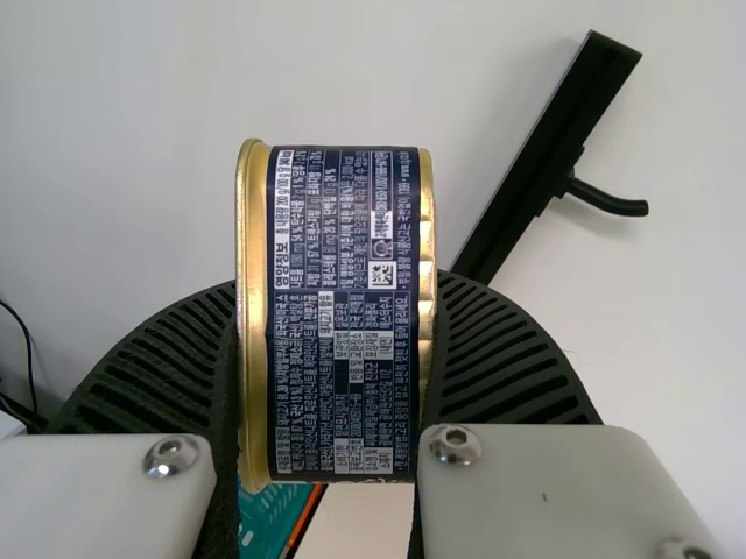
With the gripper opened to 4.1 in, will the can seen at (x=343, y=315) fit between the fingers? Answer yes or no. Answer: Yes.
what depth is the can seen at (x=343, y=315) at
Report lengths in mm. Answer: 105
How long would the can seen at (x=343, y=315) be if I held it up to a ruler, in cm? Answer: 8.0
